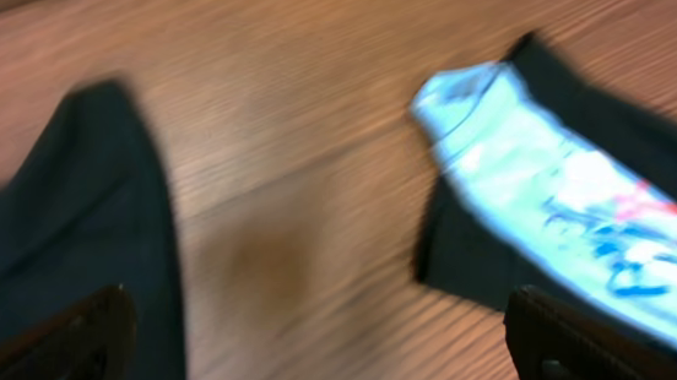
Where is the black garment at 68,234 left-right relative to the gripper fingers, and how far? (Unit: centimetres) 15.6 cm left, roughly.
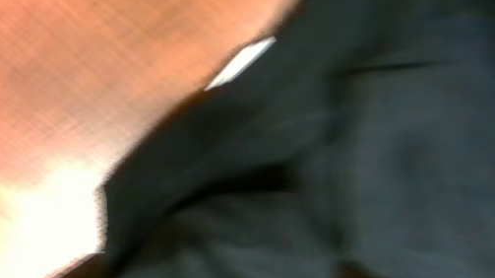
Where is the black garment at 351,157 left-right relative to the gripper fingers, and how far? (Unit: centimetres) 6.6 cm right, roughly.
